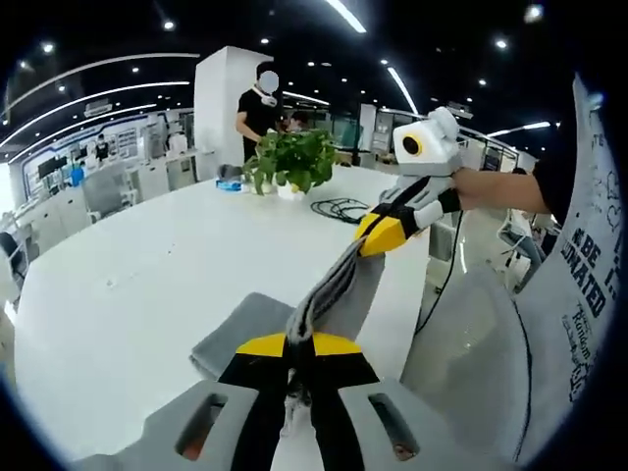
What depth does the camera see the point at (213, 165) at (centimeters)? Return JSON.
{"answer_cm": 298}
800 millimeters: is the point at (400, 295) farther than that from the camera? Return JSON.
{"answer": false}
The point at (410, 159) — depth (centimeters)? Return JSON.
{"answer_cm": 21}
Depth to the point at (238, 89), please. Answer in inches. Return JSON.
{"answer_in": 101}
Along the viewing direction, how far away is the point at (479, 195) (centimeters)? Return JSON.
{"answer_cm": 19}
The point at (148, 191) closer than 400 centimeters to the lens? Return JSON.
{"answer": true}
